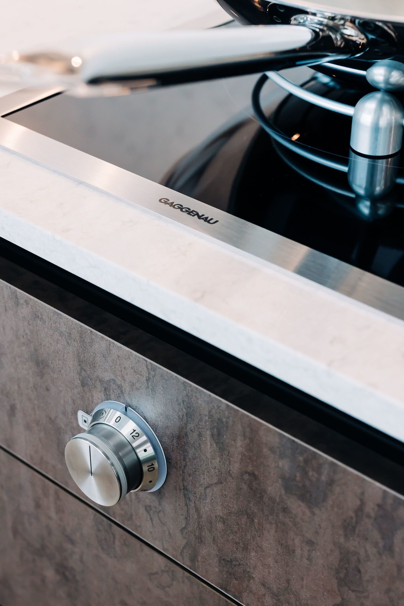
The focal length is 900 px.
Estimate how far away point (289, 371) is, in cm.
49.6
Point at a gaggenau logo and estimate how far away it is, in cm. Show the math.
Position in the image: (188, 211)
Opposite edges: (160, 199), (218, 222)
Apparent size = √((218 - 160)² + (222 - 199)²) = 62 px
Real size ≈ 4.1 cm
Distance = focal length × real size / apparent size = 900 × 4.1 / 62 = 59.5 cm
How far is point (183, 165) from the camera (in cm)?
63.2
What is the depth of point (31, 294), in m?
0.61
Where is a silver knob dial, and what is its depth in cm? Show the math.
Position in the image: (114, 455)
Opposite edges: (79, 411), (146, 490)
Apparent size = √((146 - 79)² + (490 - 411)²) = 104 px
Real size ≈ 6.7 cm
Distance = focal length × real size / apparent size = 900 × 6.7 / 104 = 58.0 cm
